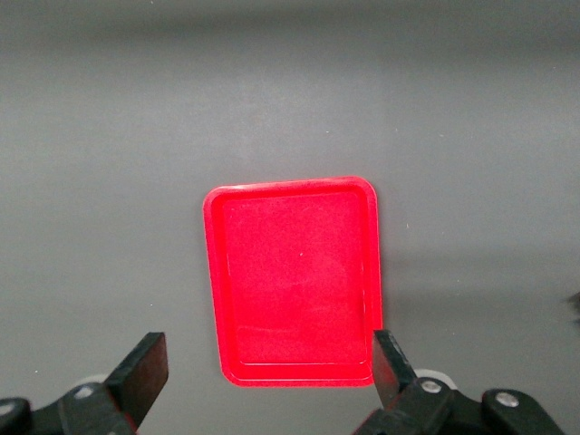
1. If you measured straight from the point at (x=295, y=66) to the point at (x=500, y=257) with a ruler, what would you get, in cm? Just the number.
42.5
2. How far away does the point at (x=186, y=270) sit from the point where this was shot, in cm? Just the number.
59.4
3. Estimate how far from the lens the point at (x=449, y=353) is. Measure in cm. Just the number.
55.9
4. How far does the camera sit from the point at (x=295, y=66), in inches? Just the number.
20.8
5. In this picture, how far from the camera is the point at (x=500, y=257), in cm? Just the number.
53.0
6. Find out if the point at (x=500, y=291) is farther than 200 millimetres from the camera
yes
